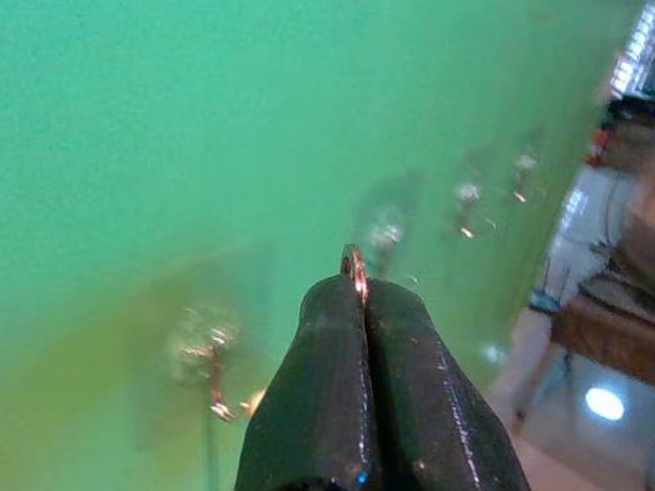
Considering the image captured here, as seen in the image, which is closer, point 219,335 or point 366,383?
point 366,383

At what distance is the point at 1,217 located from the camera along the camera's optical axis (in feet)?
0.350

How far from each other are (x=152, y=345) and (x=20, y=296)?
0.148ft

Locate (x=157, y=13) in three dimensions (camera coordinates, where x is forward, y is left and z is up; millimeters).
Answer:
(118, 39, 54)

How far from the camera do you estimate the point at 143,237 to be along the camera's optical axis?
13.7cm

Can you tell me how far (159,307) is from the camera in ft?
0.492

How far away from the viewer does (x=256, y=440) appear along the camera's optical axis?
62 mm

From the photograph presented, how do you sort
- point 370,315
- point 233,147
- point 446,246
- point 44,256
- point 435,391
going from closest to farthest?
point 435,391, point 370,315, point 44,256, point 233,147, point 446,246

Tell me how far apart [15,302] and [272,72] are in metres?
0.094

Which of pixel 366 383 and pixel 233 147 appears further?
pixel 233 147

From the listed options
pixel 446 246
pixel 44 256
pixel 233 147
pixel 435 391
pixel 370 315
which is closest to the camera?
pixel 435 391

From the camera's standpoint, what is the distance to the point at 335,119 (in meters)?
0.186

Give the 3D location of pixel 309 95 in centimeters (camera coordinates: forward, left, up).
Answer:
(17.1, 0.6, 4.9)

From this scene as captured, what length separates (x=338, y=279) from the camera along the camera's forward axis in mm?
97

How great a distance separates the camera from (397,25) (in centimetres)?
19.7

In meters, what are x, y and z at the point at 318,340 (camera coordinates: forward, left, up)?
(0.072, 0.001, -0.013)

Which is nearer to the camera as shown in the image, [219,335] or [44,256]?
[44,256]

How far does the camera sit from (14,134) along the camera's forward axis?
0.338 feet

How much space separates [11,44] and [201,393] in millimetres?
123

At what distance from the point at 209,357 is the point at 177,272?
39 mm

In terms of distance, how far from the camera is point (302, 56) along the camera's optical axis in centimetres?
16.2

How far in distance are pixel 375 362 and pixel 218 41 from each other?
0.100 meters
